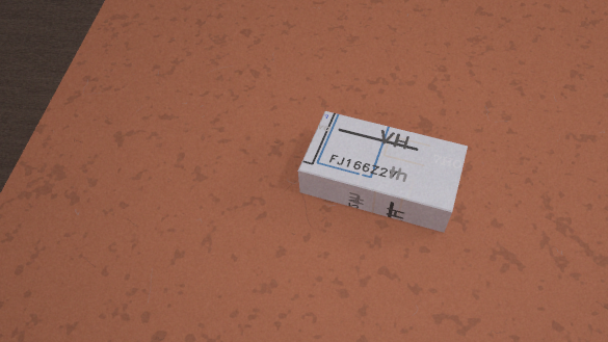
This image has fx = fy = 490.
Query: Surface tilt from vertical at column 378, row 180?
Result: 90°
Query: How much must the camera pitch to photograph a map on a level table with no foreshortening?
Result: 37°
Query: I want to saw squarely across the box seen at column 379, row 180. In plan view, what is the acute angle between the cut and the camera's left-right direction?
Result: 66°
